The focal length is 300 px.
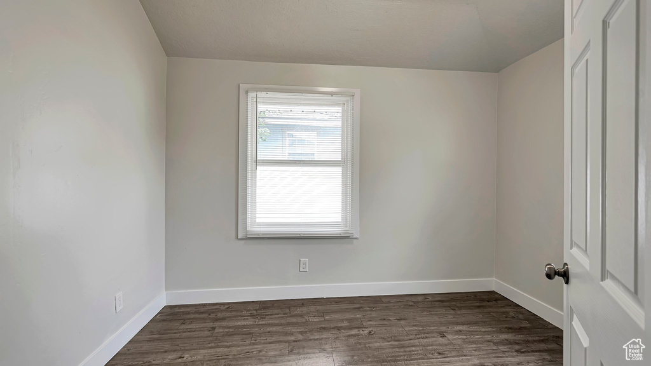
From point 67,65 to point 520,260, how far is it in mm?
3681

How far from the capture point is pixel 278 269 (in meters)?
2.91

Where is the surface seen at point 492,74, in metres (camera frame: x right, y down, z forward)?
(1.76, -1.14, 3.14)

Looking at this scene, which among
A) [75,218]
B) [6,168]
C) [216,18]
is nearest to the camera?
[6,168]

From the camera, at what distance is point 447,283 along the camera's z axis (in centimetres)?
311

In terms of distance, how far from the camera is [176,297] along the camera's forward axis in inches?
109

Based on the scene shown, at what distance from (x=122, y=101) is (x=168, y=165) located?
83 cm

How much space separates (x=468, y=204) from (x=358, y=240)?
123 centimetres

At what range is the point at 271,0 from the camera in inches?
87.6

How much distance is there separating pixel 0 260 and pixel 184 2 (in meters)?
1.98

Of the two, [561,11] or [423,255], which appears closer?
[561,11]

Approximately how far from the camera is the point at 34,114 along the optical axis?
1.35 m

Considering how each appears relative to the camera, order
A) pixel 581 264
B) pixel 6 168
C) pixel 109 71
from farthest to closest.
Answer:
1. pixel 109 71
2. pixel 6 168
3. pixel 581 264

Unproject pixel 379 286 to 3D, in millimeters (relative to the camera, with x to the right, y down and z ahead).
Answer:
(552, 1050, 3029)

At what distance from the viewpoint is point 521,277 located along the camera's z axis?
9.18 ft

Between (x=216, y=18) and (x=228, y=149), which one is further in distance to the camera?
(x=228, y=149)

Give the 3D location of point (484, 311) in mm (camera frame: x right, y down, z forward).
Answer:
(1415, 1143, 2660)

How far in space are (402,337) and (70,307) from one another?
2.08m

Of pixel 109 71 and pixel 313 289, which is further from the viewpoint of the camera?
pixel 313 289

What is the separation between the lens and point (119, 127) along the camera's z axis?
2025mm

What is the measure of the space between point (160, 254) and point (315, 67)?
227 cm

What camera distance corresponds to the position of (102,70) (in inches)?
72.2

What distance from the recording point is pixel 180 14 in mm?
2330
